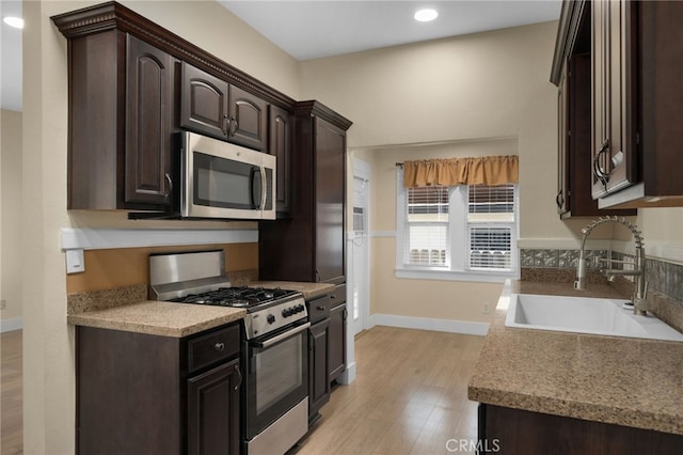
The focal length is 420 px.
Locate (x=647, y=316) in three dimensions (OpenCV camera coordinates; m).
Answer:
(1.24, 0.36, 1.71)

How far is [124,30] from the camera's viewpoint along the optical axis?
74.2 inches

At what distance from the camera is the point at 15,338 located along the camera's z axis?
4973 mm

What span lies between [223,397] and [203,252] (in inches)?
41.8

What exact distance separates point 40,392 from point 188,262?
3.20ft

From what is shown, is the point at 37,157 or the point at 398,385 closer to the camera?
the point at 37,157

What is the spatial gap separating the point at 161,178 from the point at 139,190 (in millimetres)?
140

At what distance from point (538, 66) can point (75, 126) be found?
9.86 feet

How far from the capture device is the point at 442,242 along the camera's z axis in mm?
5469

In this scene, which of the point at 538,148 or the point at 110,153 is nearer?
the point at 110,153

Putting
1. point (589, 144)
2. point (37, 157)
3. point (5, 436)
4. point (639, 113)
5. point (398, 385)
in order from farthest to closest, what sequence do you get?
point (398, 385) > point (5, 436) > point (589, 144) > point (37, 157) > point (639, 113)

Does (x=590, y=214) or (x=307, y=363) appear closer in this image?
(x=590, y=214)

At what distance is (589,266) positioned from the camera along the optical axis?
9.61 feet

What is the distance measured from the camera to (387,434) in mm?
2779

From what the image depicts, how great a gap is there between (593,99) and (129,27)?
190 cm

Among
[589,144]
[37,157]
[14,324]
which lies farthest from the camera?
[14,324]

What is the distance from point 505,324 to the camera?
162 cm

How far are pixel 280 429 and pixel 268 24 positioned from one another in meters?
2.79

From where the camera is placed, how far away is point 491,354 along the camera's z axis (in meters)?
1.25

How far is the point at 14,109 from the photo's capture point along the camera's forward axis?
530cm

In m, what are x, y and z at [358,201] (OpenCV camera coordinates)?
(0.20, -0.32, 5.21)

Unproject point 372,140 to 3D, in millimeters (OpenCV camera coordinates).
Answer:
(269, -742, 3609)

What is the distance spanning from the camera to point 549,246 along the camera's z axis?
3.07 meters
